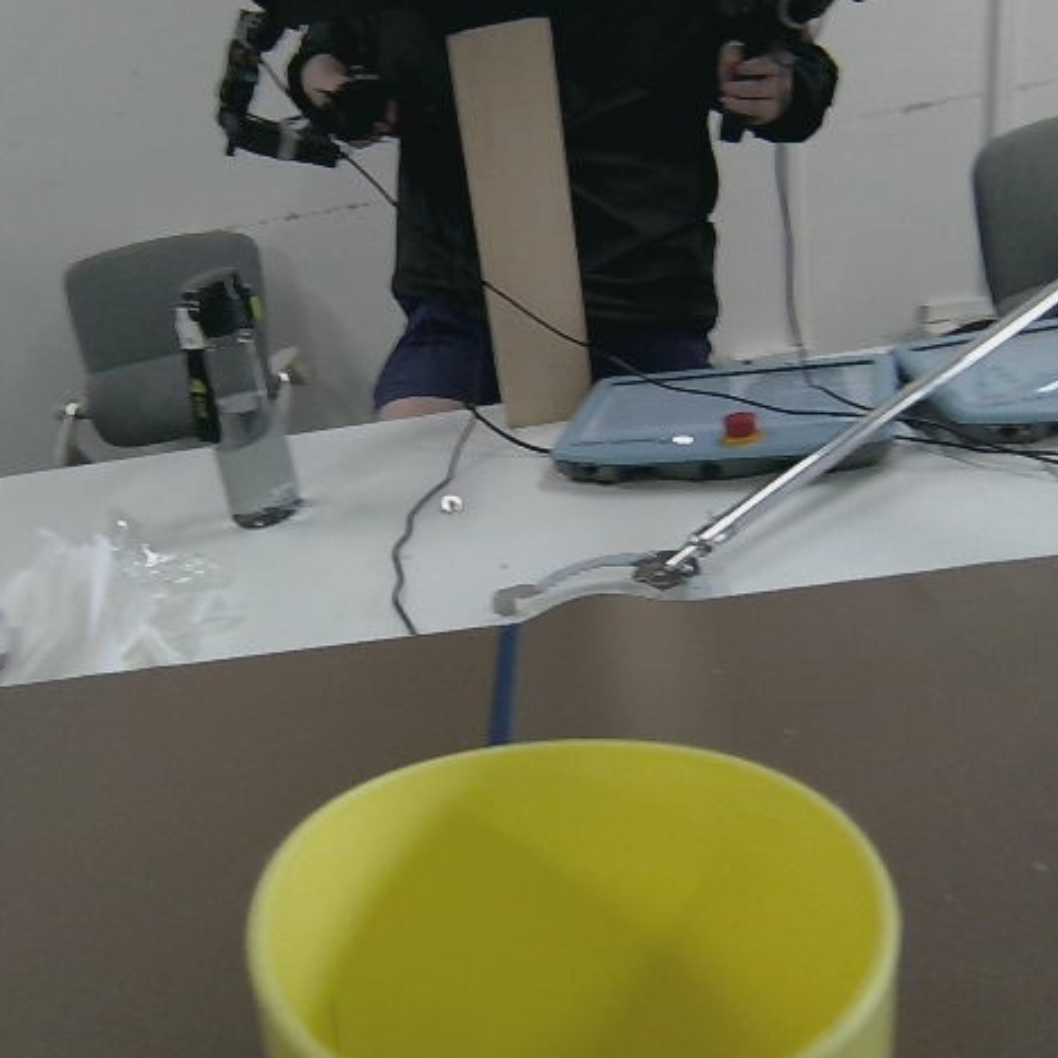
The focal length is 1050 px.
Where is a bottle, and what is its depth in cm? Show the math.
Location: (229, 377)
Endpoints: (211, 277), (261, 525)
Span in the image = √((261 - 211)² + (525 - 277)²) = 253 px
Actual span ≈ 20.4 cm
Distance from the camera = focal length × actual span / span in the image = 1050 × 20.4 / 253 = 84.7 cm
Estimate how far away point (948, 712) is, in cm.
43.6
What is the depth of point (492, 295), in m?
0.985
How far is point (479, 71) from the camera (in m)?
0.942
